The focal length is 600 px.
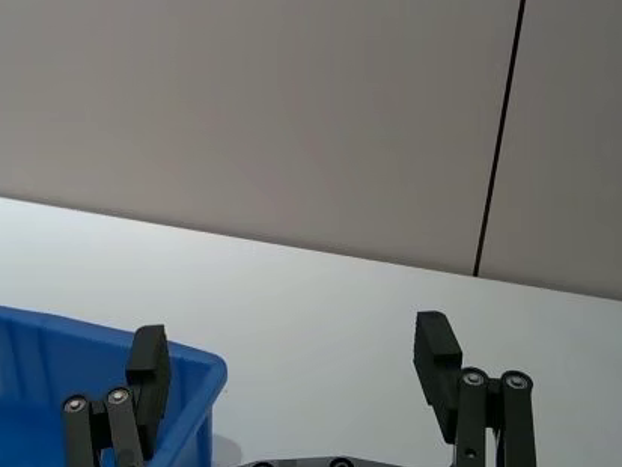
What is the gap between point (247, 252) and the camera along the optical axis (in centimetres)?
59.8

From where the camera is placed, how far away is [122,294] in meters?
0.521

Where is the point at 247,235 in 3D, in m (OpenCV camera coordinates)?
(-0.068, 0.002, 0.631)

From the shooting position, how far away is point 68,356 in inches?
14.53

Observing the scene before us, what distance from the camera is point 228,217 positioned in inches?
24.75

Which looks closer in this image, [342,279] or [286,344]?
[286,344]

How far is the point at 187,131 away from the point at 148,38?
10.0cm

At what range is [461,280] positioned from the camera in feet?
1.866

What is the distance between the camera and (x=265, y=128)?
572mm

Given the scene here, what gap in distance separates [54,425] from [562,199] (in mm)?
437

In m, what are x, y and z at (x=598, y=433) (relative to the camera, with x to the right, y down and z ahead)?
(0.189, 0.131, 0.412)

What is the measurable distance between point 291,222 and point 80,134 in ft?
0.827

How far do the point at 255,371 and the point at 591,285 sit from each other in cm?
31.7

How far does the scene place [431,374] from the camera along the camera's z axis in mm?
156

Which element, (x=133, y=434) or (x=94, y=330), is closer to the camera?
(x=133, y=434)

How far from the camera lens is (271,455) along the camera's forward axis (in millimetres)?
381

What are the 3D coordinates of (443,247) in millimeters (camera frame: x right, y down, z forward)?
(126, 13, 577)

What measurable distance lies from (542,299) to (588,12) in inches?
9.66

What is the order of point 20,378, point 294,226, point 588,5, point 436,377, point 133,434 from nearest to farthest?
point 133,434
point 436,377
point 20,378
point 588,5
point 294,226

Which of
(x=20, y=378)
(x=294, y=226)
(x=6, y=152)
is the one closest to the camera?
(x=20, y=378)

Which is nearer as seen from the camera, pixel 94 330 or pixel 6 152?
pixel 94 330

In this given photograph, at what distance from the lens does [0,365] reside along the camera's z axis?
387 mm

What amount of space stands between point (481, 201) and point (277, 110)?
0.674 ft
